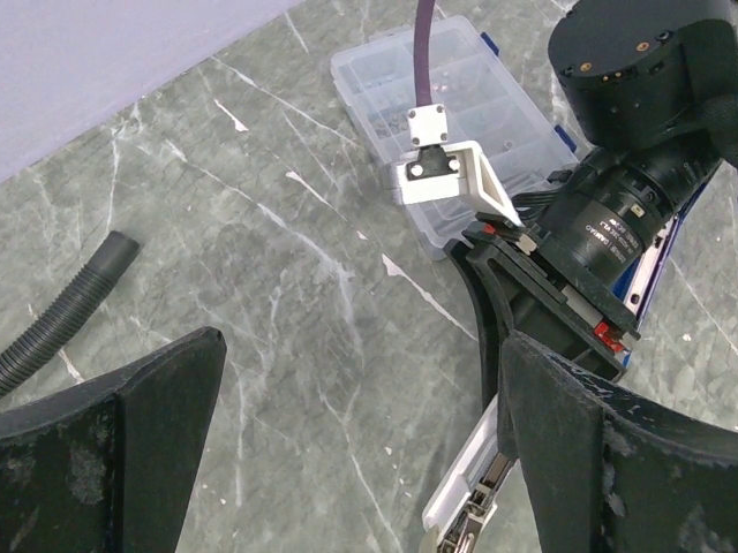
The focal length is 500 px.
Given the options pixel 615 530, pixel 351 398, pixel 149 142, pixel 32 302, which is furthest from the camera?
pixel 149 142

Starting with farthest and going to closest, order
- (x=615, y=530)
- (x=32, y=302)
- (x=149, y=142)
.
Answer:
(x=149, y=142) → (x=32, y=302) → (x=615, y=530)

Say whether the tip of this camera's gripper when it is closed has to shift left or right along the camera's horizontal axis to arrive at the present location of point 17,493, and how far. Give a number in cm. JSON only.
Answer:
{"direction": "left", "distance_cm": 4.4}

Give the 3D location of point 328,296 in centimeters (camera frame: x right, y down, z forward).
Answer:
(-3.1, 1.5, 38.1)

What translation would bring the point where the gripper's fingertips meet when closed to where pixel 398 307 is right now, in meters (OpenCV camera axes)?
(0.025, 0.005, 0.227)

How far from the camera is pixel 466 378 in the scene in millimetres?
354

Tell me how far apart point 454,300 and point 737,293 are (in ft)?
0.73

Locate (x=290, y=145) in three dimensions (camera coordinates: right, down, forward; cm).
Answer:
(-6.9, -11.5, 44.1)

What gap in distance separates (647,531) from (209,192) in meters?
0.41

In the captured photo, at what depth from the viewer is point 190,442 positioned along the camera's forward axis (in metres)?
0.12

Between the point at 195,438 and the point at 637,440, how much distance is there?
103mm

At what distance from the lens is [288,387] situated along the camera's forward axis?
0.35 metres

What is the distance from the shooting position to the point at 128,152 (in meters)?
0.44

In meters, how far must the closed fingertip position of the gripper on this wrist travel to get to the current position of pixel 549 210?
0.16

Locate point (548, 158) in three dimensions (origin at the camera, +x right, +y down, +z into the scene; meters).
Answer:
(0.140, -0.092, 0.383)

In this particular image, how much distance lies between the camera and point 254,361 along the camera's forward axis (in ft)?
1.18

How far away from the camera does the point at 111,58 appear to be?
42.6cm

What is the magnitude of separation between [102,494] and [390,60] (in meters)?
0.41

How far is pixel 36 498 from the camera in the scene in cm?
7.0

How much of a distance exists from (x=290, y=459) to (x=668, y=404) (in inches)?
10.49

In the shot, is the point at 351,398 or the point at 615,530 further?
the point at 351,398

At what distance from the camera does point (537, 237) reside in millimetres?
239

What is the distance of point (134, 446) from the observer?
97mm

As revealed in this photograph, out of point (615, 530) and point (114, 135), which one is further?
point (114, 135)

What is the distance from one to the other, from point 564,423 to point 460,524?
0.714 feet

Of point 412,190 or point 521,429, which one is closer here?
point 521,429

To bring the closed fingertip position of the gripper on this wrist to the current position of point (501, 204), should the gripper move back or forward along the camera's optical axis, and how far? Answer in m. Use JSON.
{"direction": "forward", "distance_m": 0.103}
